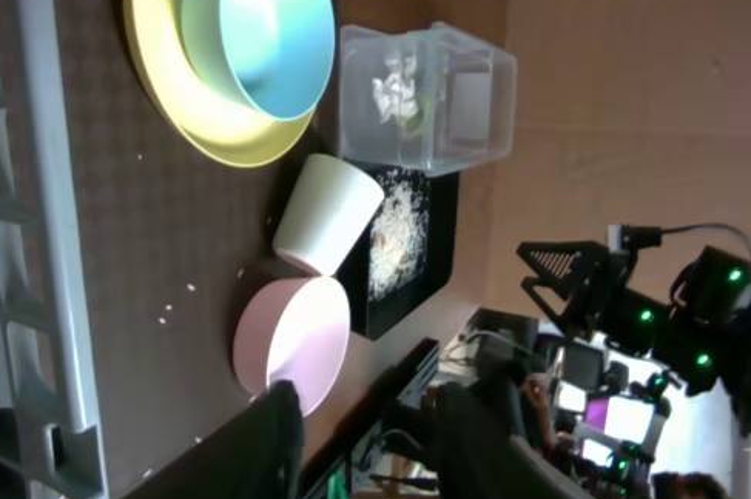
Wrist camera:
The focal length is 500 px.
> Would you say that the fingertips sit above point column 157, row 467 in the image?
Yes.
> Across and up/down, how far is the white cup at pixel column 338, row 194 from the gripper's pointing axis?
You'd move 2 cm left and 8 cm down.
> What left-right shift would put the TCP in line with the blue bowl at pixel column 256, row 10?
It's 7 cm left.
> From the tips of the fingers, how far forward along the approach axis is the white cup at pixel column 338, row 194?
Still 31 cm.
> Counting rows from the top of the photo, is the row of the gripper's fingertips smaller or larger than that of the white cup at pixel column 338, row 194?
The row number is larger for the gripper's fingertips.
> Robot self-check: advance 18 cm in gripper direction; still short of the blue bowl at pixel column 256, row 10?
yes
